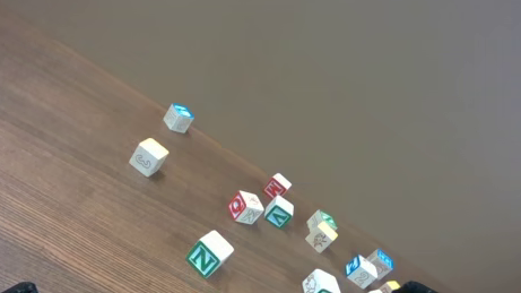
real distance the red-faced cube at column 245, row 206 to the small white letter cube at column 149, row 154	5 inches.
